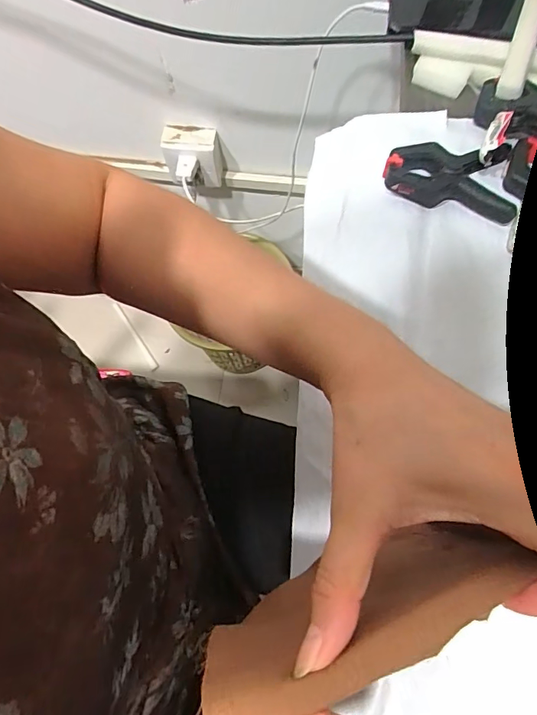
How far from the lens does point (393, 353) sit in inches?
8.20

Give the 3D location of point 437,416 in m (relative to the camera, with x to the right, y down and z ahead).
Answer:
(0.069, 0.024, 0.181)

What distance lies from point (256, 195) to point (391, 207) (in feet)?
1.643

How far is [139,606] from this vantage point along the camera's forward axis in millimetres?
239

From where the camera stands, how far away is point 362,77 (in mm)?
584

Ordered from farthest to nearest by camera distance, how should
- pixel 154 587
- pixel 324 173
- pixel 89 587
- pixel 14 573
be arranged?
1. pixel 324 173
2. pixel 154 587
3. pixel 89 587
4. pixel 14 573

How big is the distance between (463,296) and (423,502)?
23.2 centimetres

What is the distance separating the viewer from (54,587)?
0.170 meters

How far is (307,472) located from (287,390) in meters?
0.717

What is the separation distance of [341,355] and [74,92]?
72.4 cm

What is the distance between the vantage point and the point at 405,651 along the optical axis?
6.17 inches

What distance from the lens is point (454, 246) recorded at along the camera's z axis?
0.367m

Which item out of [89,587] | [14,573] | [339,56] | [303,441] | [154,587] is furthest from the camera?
[339,56]

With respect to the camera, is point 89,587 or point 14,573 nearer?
point 14,573

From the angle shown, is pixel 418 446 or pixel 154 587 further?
pixel 154 587

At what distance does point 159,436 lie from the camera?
0.396 meters

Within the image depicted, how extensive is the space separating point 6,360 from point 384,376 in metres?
0.157

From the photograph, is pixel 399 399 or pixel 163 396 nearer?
pixel 399 399

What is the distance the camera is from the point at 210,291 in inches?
9.89

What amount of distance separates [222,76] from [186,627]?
0.651 metres

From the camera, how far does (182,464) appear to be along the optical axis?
1.292 ft

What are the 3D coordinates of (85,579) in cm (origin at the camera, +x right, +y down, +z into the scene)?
(-7.5, 9.2, 18.3)

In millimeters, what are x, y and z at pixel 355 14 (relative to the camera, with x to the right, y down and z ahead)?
(87, -346, 447)
